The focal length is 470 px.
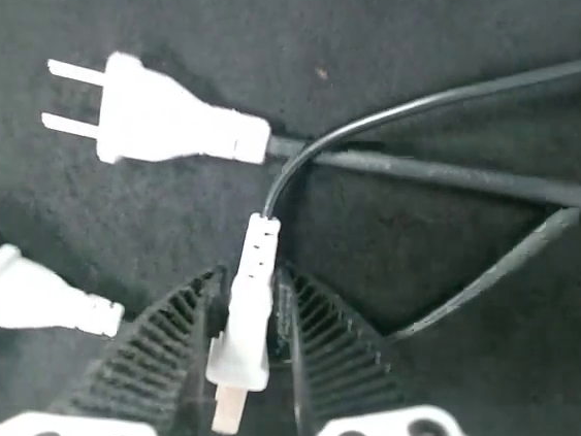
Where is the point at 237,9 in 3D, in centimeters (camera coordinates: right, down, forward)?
(-1.2, -4.9, 11.1)

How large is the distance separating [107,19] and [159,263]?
0.215 ft

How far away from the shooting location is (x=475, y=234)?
0.120m

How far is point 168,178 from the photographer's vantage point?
126 mm

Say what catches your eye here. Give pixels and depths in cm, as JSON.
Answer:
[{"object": "held plug", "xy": [246, 327], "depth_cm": 11.8}]

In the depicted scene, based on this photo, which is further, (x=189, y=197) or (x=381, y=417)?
(x=189, y=197)

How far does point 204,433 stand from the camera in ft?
0.491

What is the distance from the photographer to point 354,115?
0.115 metres

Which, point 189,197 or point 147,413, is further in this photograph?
point 189,197

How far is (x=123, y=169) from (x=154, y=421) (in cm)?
7.1

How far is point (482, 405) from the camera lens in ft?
0.440

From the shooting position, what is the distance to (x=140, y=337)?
3.89 inches

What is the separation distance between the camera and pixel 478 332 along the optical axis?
5.03 inches

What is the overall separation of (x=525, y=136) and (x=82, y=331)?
135 mm

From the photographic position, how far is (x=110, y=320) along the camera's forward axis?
0.133 meters

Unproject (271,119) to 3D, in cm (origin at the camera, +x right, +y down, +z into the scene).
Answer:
(-0.5, -2.5, 11.8)

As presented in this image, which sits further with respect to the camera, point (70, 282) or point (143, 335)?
point (70, 282)

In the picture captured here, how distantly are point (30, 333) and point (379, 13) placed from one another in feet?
0.452
